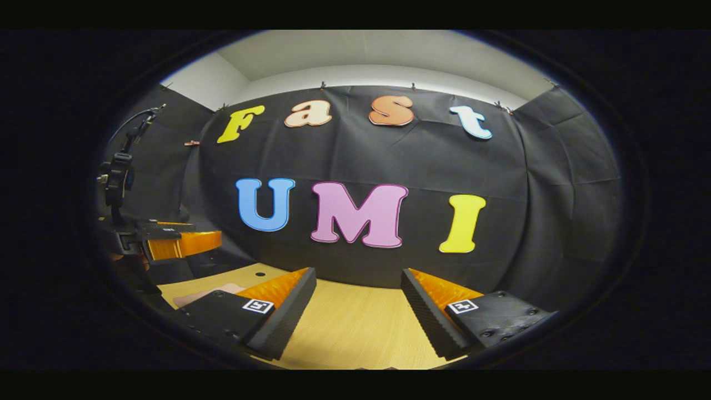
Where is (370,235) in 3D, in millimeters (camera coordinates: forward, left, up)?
(644, -57, -98)

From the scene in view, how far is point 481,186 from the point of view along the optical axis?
1.764 ft

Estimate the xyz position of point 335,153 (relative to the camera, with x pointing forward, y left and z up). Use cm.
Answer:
(62.0, 7.9, 26.9)

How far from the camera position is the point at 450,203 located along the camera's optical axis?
57.5 centimetres

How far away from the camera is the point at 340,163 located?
24.34 inches

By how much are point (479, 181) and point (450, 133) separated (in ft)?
0.839

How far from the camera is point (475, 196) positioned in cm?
54.8

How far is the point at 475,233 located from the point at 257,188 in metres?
1.009

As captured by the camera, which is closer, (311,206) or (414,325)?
(414,325)

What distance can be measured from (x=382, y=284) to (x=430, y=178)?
0.554m

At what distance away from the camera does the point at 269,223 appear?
28.26 inches

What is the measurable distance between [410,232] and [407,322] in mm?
417

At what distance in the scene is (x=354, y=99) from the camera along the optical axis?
1.915 feet

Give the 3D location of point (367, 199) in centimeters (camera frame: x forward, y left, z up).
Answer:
(61.9, -4.3, 5.9)

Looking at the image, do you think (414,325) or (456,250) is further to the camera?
(456,250)

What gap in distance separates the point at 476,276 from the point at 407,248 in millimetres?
455

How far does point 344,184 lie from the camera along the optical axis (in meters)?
0.626

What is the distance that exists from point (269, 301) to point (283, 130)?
2.735 ft

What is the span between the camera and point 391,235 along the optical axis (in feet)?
2.076

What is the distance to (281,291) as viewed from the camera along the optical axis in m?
0.095
